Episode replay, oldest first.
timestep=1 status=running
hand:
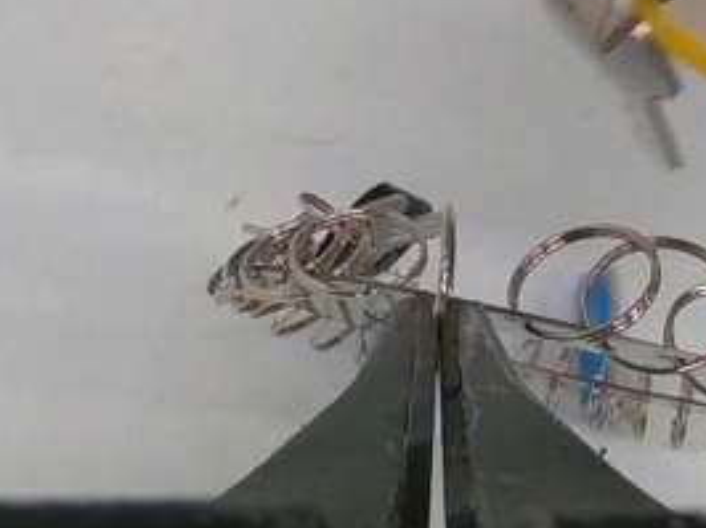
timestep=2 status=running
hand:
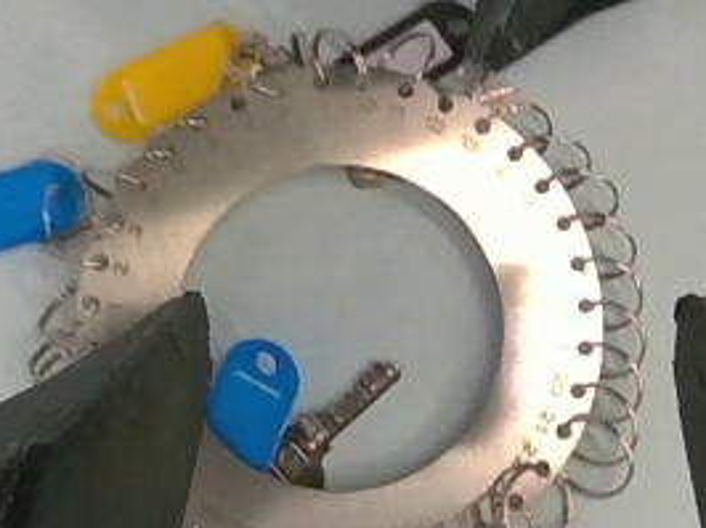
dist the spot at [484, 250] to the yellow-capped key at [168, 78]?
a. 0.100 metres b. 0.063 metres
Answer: a
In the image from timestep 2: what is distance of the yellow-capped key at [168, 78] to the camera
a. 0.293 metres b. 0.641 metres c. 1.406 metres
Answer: a
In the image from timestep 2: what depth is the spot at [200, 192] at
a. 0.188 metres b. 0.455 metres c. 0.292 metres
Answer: c
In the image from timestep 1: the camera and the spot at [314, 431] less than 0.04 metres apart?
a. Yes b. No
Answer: b
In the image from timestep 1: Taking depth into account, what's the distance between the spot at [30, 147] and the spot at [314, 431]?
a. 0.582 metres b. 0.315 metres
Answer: b
